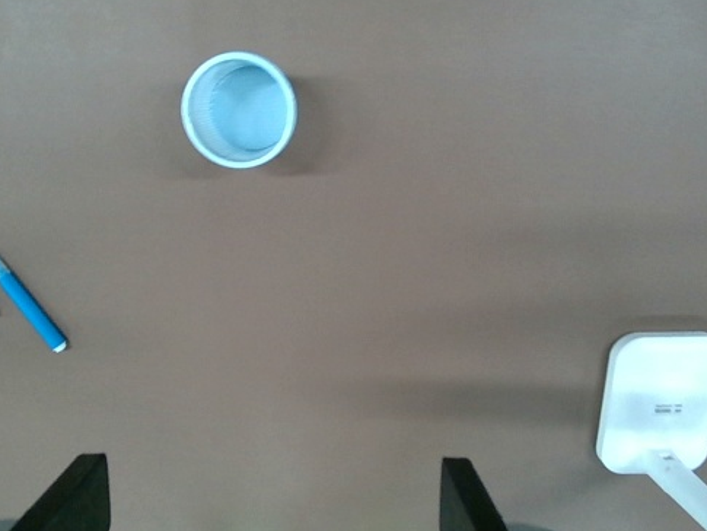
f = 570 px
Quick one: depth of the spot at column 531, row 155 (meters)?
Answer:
0.560 meters.
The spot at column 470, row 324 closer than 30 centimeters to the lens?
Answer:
No.
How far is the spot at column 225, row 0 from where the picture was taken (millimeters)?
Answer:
507 millimeters.
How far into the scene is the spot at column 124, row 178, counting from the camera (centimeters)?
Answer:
54.8 centimeters.
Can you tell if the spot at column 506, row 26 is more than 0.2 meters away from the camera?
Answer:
Yes.
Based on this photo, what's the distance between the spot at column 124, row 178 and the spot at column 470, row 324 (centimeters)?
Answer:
38.6 centimeters.
